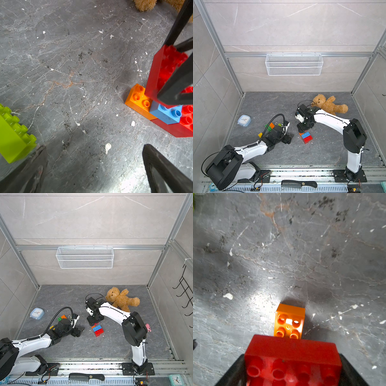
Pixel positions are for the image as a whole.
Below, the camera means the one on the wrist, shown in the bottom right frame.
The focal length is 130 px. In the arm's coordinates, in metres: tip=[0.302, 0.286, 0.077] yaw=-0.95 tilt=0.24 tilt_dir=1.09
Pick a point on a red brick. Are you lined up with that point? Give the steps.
Red brick: at (292, 348)
Where the gripper would land: (294, 360)
Error right in the picture ≈ -0.001 m
Error up in the picture ≈ 0.012 m
Picture right, in the arm's axes = (cos(yaw), sin(yaw)) = (cos(-0.95), sin(-0.95)) = (0.582, -0.813)
Picture up, in the arm's axes = (-sin(yaw), cos(yaw)) = (0.813, 0.582)
Move = error right × picture right + error up × picture up = -0.001 × (0.582, -0.813) + 0.012 × (0.813, 0.582) = (0.009, 0.008) m
Goal = tip + move = (0.302, 0.286) + (0.009, 0.008) = (0.311, 0.294) m
Distance to move = √(0.009² + 0.008²) = 0.012 m
Lined up (within 0.02 m)? 0.012 < 0.02, so yes
